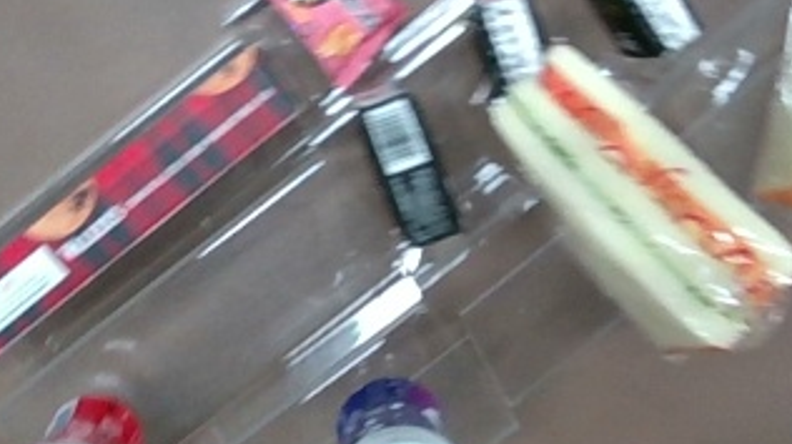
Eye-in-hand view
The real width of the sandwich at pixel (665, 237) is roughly 2.5 inches.
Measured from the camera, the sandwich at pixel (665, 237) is 14.7 inches away.
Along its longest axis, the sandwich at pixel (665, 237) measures 5.9 inches.
